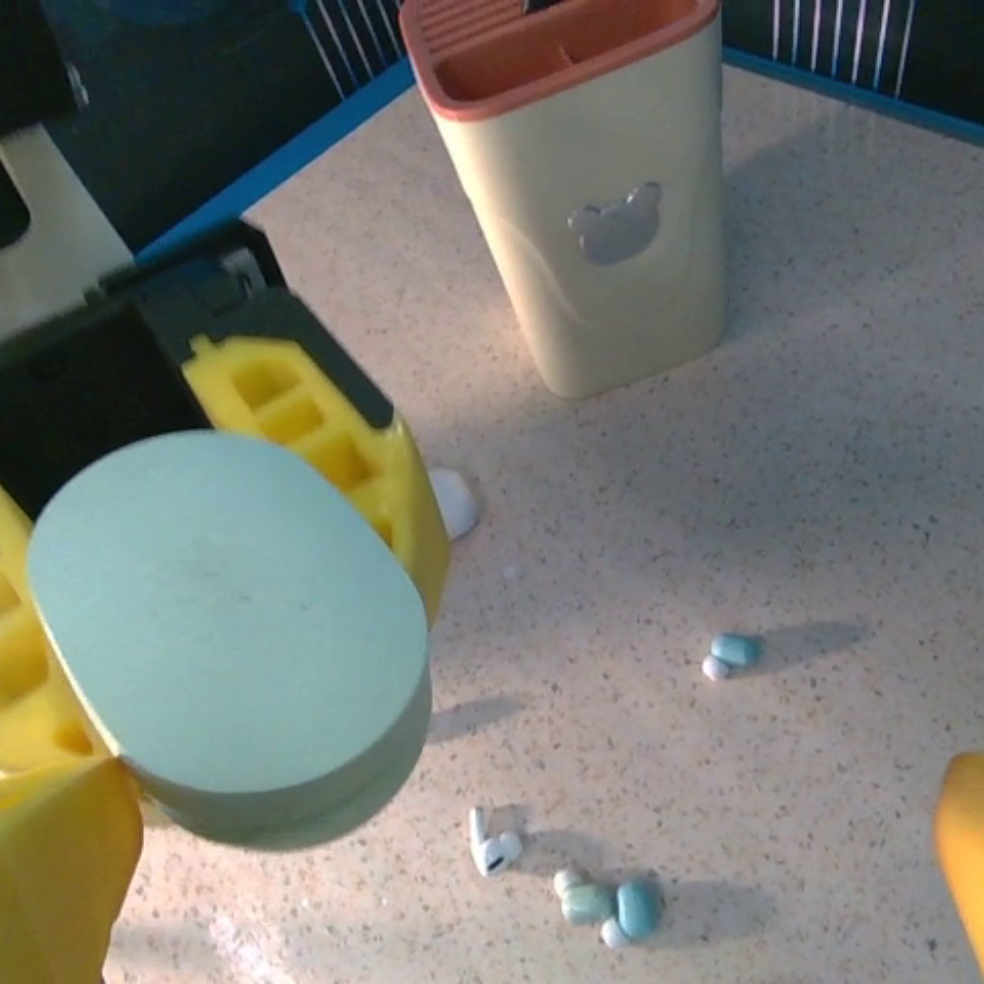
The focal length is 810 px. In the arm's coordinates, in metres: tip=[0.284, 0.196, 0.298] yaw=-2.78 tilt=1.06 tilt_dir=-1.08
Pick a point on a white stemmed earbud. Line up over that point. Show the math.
White stemmed earbud: at (495, 855)
Going straight down, the gripper lands at: (695, 964)
Offset right in the picture: about -0.083 m
Offset up in the picture: about 0.043 m
Picture right, in the arm's axes = (cos(yaw), sin(yaw)) = (cos(-2.78), sin(-2.78)) = (-0.935, -0.354)
Picture up, in the arm's axes = (-sin(yaw), cos(yaw)) = (0.354, -0.935)
Move = offset right * picture right + offset up * picture up = -0.083 * (-0.935, -0.354) + 0.043 * (0.354, -0.935) = (0.093, -0.011) m
Target = tip + move = (0.284, 0.196) + (0.093, -0.011) = (0.377, 0.185) m
Distance to move = sqrt(0.093^2 + (-0.011)^2) = 0.094 m
Lined up before the move (within 0.02 m)? 0.094 >= 0.02, so no
